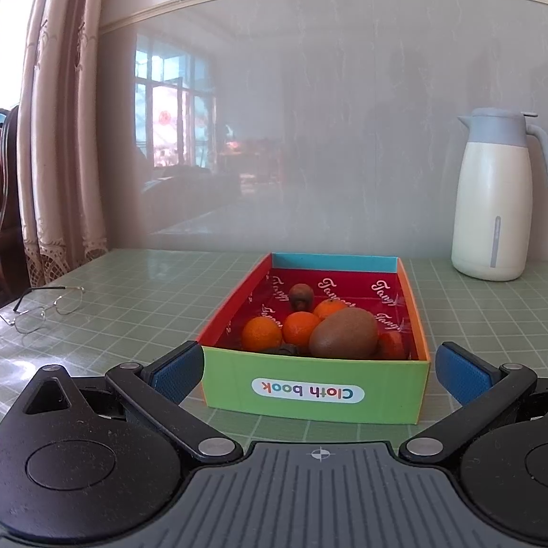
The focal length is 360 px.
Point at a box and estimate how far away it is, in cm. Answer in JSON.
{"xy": [303, 388], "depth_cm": 22.9}
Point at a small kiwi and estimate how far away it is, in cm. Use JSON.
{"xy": [301, 294], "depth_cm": 40.6}
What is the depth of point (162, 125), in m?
0.65
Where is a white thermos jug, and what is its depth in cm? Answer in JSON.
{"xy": [493, 202], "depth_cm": 47.2}
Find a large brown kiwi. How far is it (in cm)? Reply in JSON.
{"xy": [346, 334], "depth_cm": 28.0}
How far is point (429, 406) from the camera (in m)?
0.25
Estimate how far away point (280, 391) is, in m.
0.23
